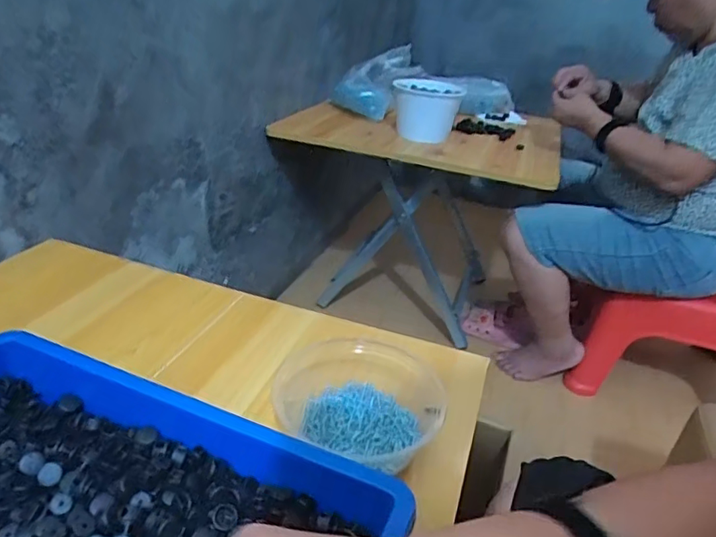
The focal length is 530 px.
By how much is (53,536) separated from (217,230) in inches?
35.19

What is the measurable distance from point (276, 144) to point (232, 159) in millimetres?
160

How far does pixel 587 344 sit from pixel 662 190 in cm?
40.2

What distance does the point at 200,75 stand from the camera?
95.4 centimetres

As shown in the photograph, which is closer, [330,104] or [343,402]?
[343,402]

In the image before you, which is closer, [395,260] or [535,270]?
[535,270]

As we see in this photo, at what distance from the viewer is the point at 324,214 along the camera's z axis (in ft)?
5.102

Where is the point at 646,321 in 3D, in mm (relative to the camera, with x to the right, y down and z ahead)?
(646, 118, 1181)

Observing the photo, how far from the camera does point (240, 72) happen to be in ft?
3.363

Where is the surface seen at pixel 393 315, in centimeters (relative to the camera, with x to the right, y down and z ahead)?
(11.1, 14.5, 164.1)

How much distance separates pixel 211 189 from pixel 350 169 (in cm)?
34.3

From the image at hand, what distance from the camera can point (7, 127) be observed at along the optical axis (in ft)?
2.050

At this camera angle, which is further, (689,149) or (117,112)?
(689,149)

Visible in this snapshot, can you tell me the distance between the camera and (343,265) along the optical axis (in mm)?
1522

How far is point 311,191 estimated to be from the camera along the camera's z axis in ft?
4.774

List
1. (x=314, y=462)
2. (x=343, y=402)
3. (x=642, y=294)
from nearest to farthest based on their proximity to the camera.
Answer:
(x=314, y=462) < (x=343, y=402) < (x=642, y=294)

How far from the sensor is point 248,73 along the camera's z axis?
1050mm

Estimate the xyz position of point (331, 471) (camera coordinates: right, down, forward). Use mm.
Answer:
(-17, 134, 347)

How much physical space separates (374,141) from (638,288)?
66.3 cm

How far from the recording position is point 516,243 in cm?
112.6

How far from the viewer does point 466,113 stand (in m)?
1.408

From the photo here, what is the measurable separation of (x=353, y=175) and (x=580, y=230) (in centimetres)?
53.6

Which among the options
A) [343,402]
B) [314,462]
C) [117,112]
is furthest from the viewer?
[117,112]
